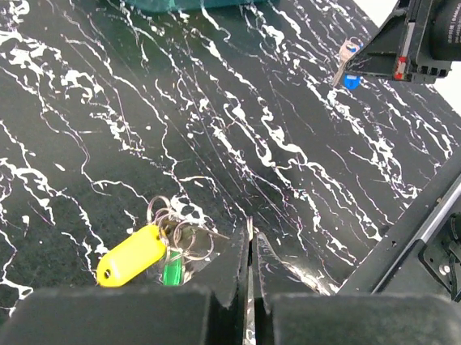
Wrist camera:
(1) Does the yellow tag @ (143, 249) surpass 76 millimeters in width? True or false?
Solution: False.
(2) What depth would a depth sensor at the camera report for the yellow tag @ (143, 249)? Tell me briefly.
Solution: 300 millimeters, roughly.
